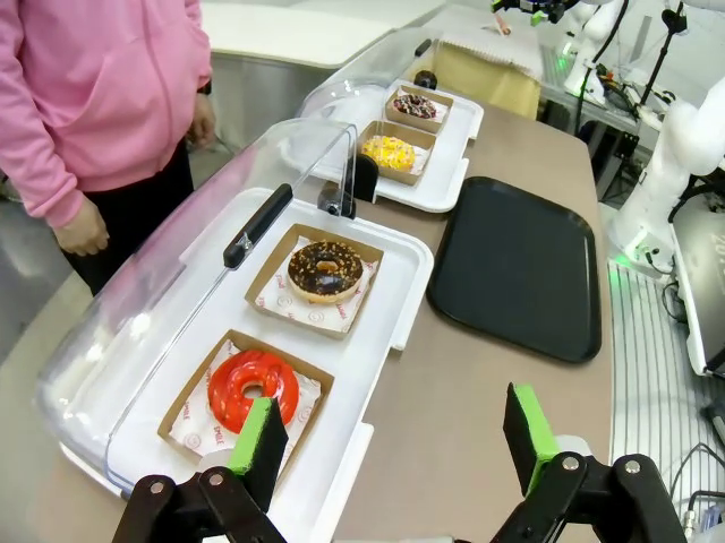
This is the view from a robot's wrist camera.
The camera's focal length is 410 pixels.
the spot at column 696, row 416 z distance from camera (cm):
59.1
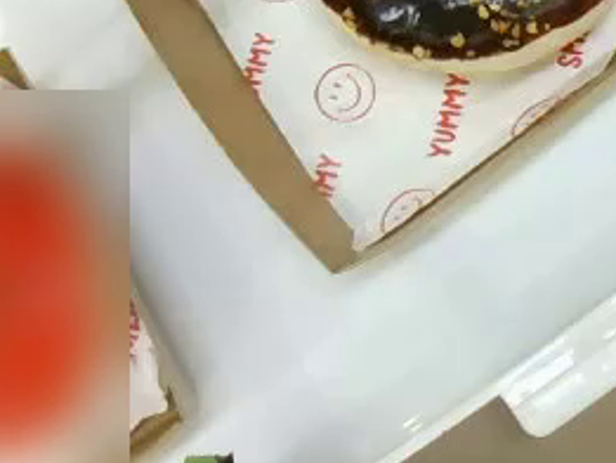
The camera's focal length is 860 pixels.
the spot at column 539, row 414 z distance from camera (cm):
20.5
